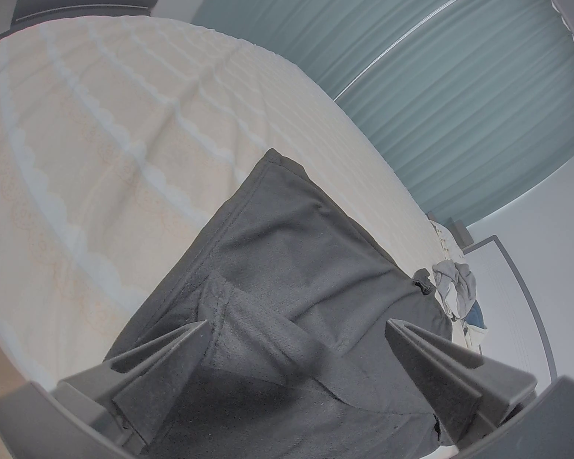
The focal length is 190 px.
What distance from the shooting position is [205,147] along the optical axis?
0.18m

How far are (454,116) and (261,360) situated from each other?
6.026 feet

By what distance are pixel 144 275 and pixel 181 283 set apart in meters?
0.02

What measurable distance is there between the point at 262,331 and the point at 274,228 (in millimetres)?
90

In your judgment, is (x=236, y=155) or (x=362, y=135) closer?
(x=236, y=155)

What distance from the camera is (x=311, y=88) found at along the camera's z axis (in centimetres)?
75.0

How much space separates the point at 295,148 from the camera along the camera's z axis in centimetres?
31.0

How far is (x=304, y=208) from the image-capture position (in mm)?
219

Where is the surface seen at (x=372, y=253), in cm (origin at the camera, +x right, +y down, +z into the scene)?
(13.5, 3.9, 28.5)

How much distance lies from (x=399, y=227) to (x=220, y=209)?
0.53 meters

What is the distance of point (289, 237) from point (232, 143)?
0.13 m

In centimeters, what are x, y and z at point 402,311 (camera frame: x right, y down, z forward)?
(18.8, 13.6, 27.0)

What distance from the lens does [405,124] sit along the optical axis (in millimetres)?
1229

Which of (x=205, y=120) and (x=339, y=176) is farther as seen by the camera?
(x=339, y=176)

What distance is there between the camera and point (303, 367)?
123 mm

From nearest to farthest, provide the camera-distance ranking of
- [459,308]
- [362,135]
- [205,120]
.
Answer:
[205,120], [459,308], [362,135]

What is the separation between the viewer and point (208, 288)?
0.12m

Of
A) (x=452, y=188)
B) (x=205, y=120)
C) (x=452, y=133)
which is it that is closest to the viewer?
(x=205, y=120)

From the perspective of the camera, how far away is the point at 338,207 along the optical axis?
267 mm

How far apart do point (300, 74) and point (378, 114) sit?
0.77m

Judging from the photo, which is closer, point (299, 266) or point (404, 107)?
point (299, 266)

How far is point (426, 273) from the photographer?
1.497 ft

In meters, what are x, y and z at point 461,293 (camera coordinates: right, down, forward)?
(0.604, 0.225, 0.496)
